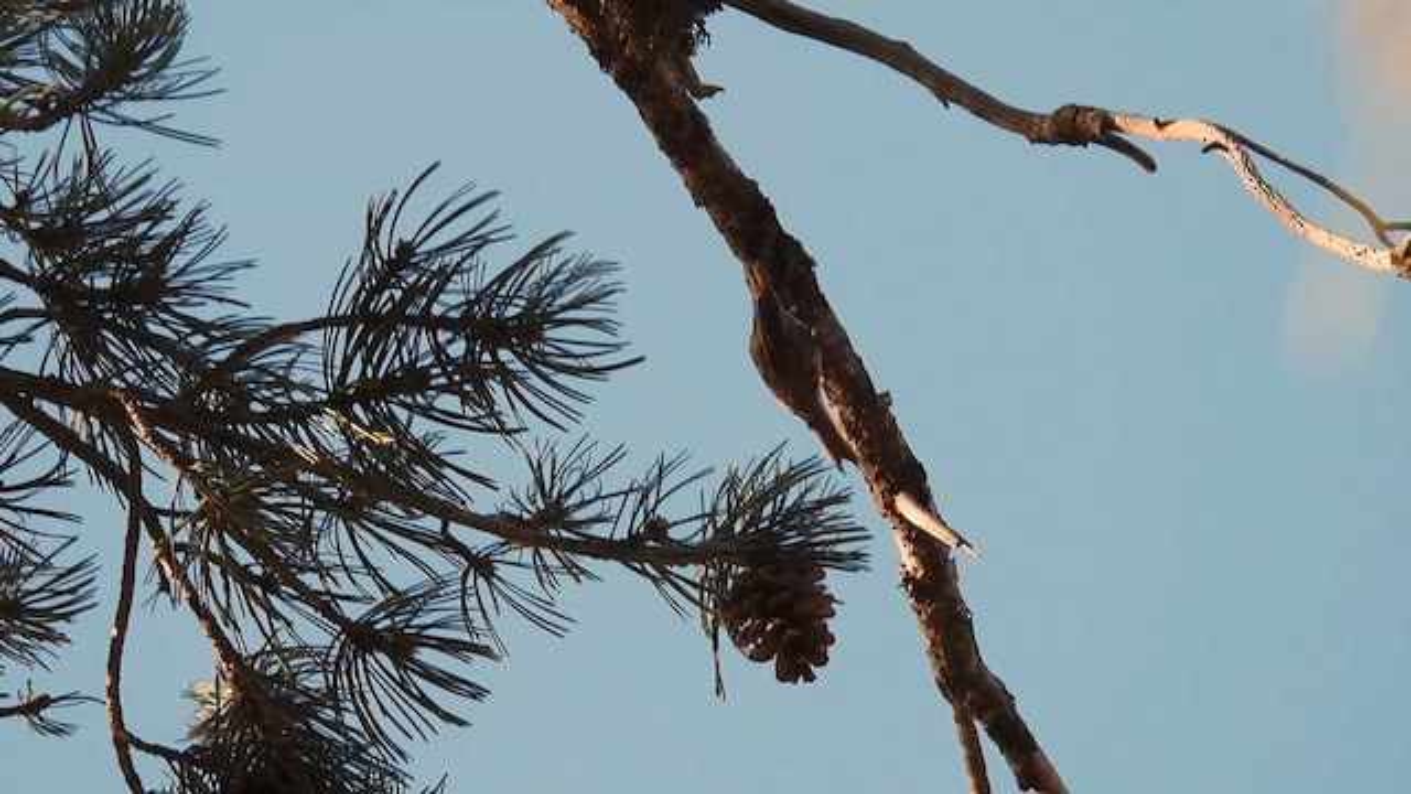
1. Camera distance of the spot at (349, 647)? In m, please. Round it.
Around 1.55 m.
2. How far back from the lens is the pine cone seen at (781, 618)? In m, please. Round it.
Around 1.56 m.
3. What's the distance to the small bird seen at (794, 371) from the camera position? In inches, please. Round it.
Around 60 in.
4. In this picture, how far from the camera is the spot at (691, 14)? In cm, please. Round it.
Around 157 cm.
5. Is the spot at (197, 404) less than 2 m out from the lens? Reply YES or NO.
YES.
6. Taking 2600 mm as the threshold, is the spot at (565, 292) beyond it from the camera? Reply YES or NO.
NO.
